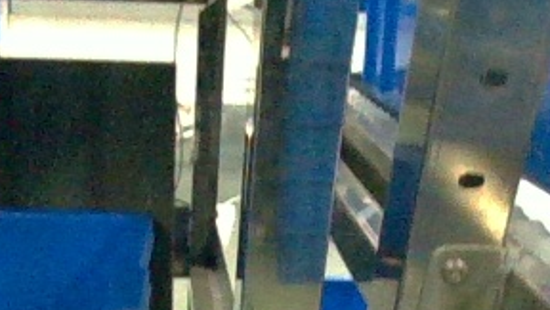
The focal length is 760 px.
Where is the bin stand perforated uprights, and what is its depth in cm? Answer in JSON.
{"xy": [484, 129], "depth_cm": 34.3}
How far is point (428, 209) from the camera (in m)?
0.364
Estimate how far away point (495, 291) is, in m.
0.382
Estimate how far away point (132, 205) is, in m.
0.576
